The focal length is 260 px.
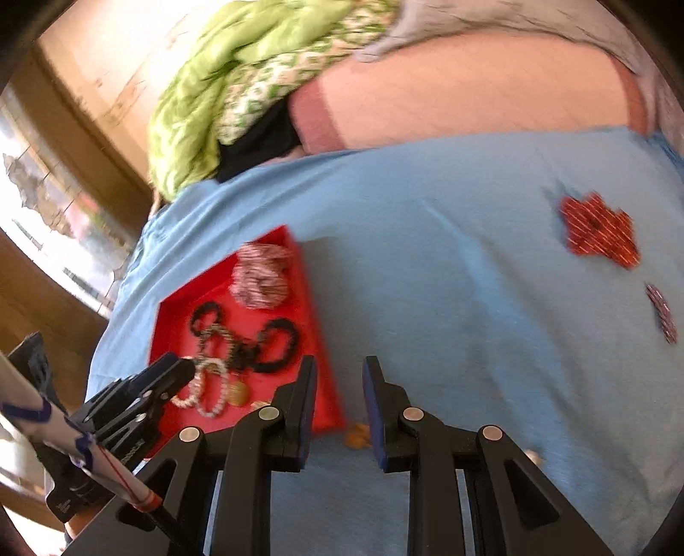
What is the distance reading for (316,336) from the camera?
0.220 meters

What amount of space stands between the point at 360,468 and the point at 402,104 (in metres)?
0.509

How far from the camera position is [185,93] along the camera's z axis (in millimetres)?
402

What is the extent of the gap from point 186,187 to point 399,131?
522 millimetres

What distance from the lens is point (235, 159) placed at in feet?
1.786

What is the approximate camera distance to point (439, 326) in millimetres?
200

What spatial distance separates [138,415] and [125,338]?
40.3 cm

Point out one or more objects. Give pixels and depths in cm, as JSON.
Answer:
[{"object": "blue sheet", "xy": [449, 278], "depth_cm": 22.0}]

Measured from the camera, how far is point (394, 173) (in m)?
0.343

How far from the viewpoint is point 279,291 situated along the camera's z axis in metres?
0.264

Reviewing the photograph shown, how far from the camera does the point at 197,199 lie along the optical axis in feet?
1.796

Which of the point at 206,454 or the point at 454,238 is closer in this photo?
the point at 206,454

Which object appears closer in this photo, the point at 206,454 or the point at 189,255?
the point at 206,454

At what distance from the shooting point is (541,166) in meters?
0.240

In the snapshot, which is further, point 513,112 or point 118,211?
point 118,211

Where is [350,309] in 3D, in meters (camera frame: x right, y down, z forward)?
(0.013, 0.014, 0.246)

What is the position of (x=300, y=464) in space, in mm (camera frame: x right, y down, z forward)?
(-11, 50, 65)

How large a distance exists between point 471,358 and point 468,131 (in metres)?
0.402
